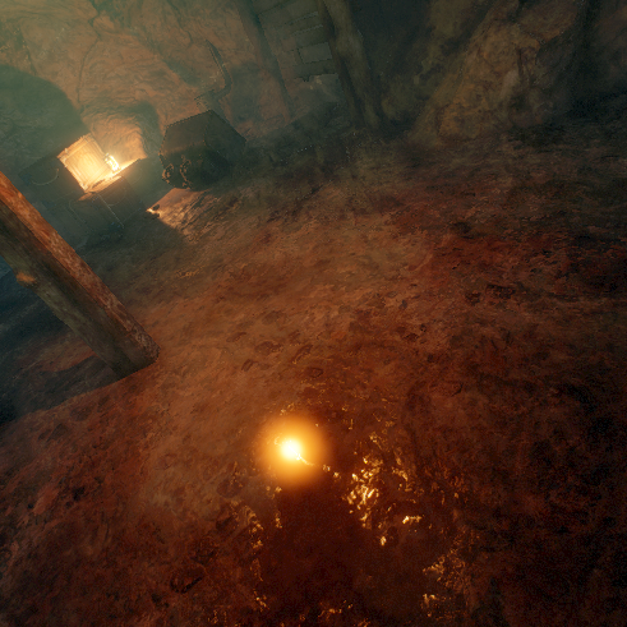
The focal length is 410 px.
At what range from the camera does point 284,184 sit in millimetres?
6944

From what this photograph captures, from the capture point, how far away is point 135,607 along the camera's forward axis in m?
2.51

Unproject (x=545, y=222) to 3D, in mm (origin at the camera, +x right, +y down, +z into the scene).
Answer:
(2070, -813, 3573)

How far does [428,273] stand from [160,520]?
2.88 meters

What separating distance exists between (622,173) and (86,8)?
37.4 feet

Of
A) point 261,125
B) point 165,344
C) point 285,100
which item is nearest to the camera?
point 165,344

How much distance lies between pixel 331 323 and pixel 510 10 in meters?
4.41

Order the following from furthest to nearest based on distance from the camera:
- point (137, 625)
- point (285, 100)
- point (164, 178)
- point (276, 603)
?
point (285, 100) > point (164, 178) > point (137, 625) > point (276, 603)

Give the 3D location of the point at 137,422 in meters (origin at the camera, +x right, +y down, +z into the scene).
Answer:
(-1.62, 0.99, 3.84)

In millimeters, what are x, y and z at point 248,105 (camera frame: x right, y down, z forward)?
(-1778, -5741, 11043)

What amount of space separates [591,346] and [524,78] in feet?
12.6

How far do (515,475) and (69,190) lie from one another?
985 centimetres

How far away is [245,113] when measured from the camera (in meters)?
11.2

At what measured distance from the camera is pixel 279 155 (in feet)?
26.7

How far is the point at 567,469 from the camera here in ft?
6.93

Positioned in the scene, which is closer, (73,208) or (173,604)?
(173,604)

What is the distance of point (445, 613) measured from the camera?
6.26 ft

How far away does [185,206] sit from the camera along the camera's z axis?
834 cm

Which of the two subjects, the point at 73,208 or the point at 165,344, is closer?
the point at 165,344

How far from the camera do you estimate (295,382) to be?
3.30 metres

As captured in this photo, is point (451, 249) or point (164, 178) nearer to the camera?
point (451, 249)

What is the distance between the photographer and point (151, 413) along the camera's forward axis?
383 centimetres

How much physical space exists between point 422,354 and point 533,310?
85cm
